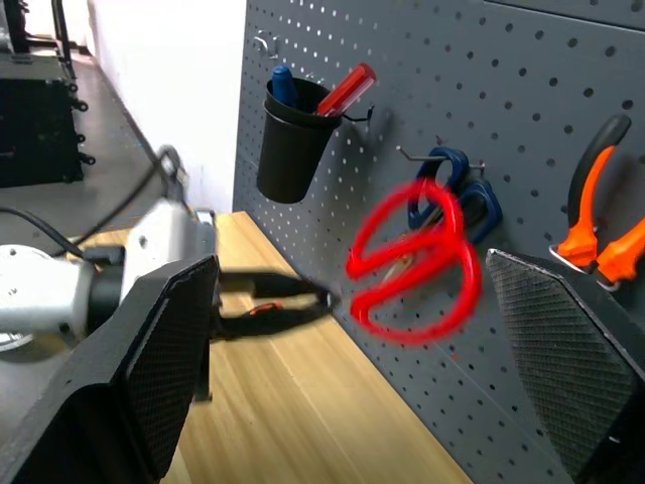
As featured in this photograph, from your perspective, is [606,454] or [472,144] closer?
[606,454]

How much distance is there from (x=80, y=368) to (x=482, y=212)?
12.67 inches

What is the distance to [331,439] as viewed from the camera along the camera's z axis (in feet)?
1.33

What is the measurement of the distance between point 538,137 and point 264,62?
17.38 inches

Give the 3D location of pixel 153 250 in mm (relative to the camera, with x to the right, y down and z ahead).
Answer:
(-91, 5, 221)

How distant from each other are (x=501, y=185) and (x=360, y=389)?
0.916 feet

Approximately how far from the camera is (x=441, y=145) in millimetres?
362

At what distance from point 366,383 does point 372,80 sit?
0.34 meters

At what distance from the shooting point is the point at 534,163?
29.4 cm

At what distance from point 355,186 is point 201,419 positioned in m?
0.31

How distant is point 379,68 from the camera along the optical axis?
0.41 meters

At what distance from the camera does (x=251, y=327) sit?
0.27m

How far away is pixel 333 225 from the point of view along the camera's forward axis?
0.54 meters

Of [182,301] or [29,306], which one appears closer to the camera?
[182,301]

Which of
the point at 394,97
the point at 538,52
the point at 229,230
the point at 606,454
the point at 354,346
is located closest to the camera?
the point at 606,454

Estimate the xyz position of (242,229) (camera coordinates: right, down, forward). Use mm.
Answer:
(-130, -22, 690)

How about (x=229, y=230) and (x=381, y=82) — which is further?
(x=229, y=230)

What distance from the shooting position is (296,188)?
45.5 cm

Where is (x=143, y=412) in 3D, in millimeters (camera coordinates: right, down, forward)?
(-29, 28, 65)

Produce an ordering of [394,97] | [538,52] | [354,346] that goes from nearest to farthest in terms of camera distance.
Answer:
[538,52]
[394,97]
[354,346]

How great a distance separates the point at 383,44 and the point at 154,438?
0.41m

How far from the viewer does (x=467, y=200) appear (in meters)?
0.33

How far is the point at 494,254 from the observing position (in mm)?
102
